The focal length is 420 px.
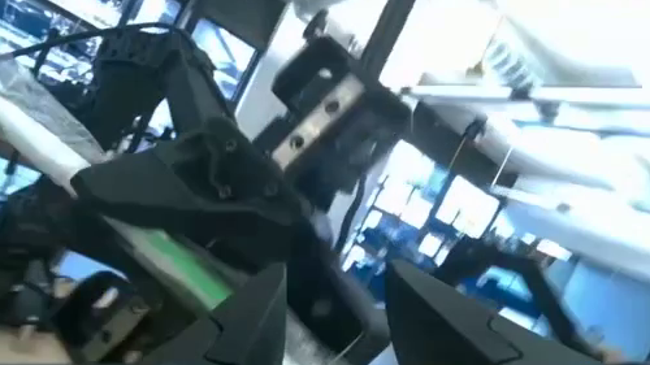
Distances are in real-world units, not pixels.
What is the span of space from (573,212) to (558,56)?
2086 mm

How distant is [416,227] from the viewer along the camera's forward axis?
4923mm

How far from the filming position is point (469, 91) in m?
3.626

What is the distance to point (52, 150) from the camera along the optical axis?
0.136 meters

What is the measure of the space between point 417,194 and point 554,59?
1.986m

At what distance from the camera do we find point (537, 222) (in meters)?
5.093

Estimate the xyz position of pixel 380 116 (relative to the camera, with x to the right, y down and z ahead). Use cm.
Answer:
(2.3, -2.8, 18.4)

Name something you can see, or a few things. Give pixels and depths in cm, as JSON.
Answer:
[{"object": "wrapped toothbrush", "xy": [189, 264], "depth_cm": 13.8}]

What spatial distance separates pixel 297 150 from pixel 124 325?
0.351ft

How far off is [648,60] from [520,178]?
94.19 inches

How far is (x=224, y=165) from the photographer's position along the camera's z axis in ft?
0.548

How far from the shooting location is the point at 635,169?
13.734 feet

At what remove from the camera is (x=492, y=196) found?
16.902 ft

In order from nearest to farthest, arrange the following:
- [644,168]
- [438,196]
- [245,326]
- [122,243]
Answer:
[245,326] → [122,243] → [644,168] → [438,196]

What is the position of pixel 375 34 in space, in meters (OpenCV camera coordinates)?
(0.079, -0.238, 0.696)

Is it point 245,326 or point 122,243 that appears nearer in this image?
point 245,326

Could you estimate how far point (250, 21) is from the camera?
4366 mm

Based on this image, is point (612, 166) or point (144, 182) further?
point (612, 166)
